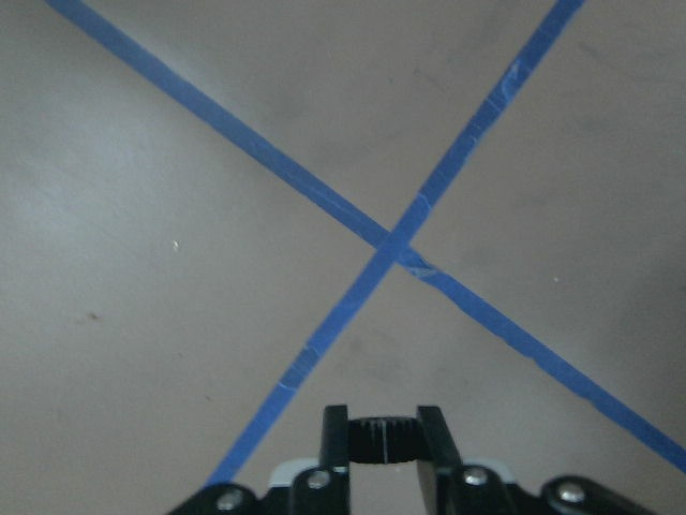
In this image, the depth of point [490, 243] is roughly 0.232 metres.
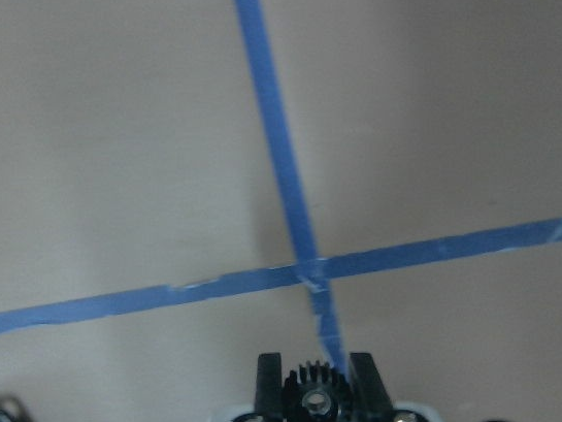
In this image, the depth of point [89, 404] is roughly 0.223 metres.
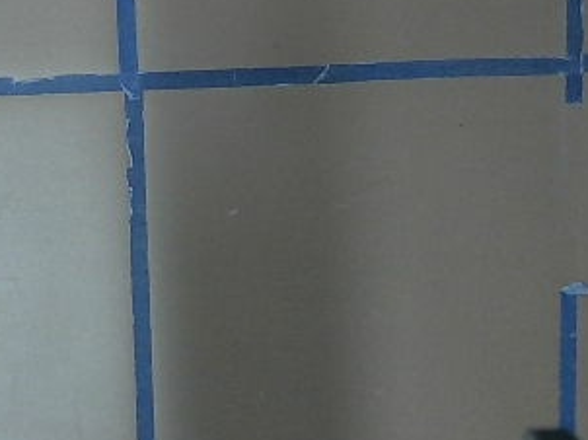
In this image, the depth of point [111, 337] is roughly 0.500 metres.
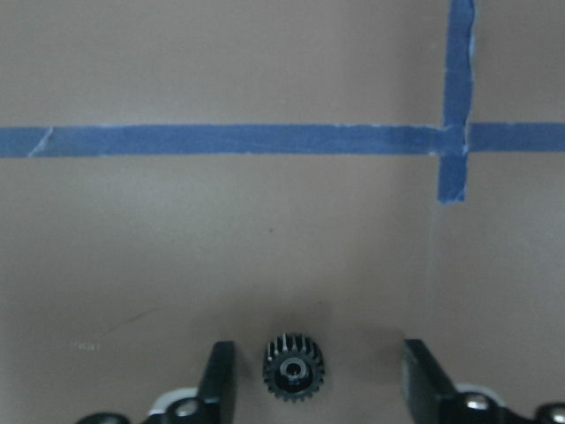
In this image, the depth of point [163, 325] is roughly 0.148 metres.
